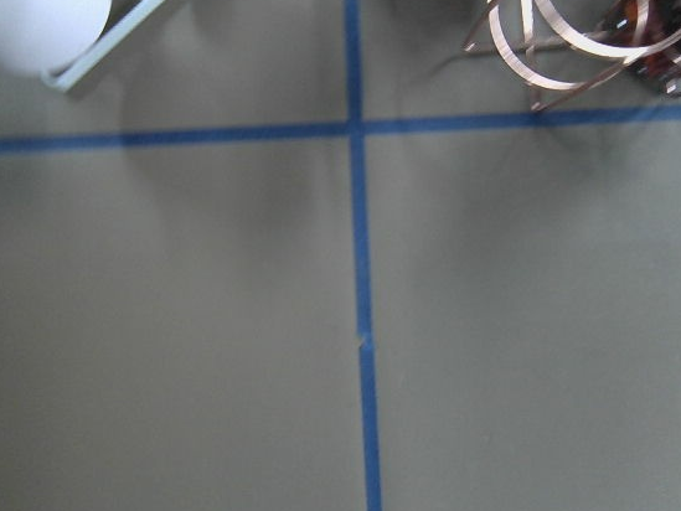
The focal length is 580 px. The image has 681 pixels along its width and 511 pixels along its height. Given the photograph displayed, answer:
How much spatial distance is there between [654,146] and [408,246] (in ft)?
0.56

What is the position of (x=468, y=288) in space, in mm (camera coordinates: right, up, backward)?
(83, -21, -375)

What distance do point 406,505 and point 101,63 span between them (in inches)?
13.55

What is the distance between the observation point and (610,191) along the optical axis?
376 mm

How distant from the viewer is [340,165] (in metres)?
0.37

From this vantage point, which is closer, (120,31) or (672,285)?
(120,31)

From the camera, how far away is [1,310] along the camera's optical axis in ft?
1.19

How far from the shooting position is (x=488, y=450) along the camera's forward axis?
0.38 m

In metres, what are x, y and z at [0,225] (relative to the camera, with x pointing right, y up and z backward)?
(-0.215, 0.019, -0.362)

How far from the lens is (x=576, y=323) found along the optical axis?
1.240 feet

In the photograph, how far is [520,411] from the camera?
0.38 meters

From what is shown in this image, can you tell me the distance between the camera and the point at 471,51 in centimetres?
36.9

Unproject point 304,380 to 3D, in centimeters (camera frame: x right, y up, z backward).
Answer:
(-2.3, -8.0, -37.2)

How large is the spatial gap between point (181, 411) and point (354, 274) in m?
0.14

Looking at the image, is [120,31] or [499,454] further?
[499,454]

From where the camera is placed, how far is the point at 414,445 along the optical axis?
376 millimetres

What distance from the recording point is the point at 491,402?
0.38 m

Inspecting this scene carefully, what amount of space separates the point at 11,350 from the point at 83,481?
96 mm

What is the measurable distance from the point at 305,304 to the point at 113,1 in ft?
0.74

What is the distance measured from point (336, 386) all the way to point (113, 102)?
0.755 ft
